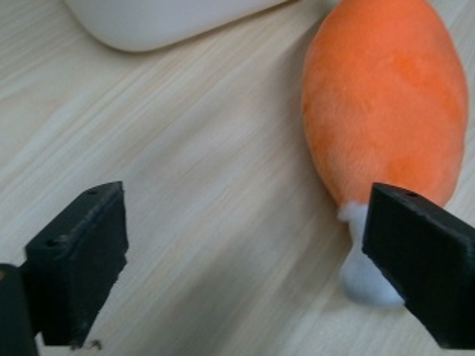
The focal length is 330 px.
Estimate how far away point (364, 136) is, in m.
0.129
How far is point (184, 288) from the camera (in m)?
0.140
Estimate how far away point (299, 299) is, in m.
0.143
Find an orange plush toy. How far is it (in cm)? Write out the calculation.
Position in the image: (386, 91)
Edges: (311, 152), (462, 152)
Apparent size = 462 - 311 = 151 px
Actual size ~ 6.1 cm
Depth = focal length * actual size / apparent size = 330 * 6.1 / 151 = 13.3 cm
